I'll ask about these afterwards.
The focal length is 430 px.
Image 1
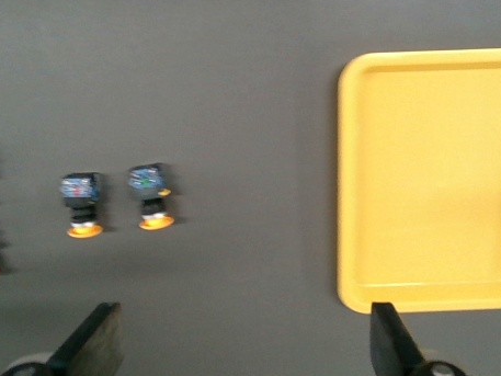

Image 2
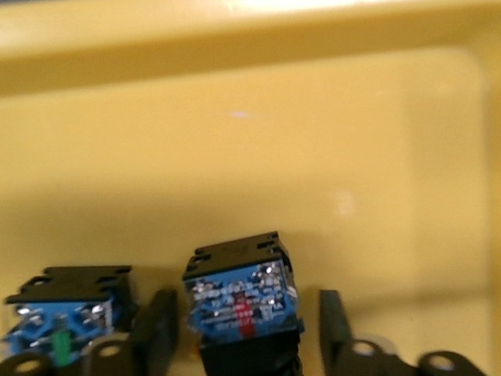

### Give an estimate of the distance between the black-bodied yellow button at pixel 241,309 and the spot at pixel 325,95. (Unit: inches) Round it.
about 3 inches

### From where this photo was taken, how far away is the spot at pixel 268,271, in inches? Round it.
about 5 inches

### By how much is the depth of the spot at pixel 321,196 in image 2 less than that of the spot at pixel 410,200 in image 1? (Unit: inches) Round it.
15 inches

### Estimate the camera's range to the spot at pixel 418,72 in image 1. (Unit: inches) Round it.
about 19 inches

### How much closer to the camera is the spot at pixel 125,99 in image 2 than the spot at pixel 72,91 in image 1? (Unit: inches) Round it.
15 inches

